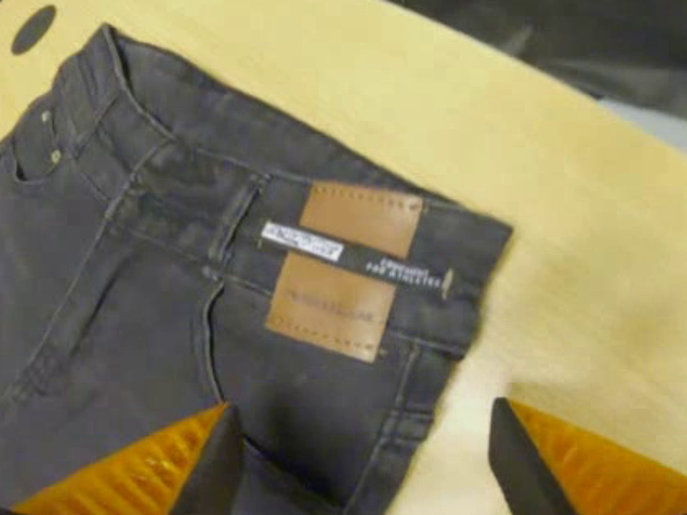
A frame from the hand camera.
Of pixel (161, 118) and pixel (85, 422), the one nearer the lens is pixel (85, 422).
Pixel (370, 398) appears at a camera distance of 181 mm.
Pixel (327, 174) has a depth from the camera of 209 mm.
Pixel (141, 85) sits 250 mm from the camera.
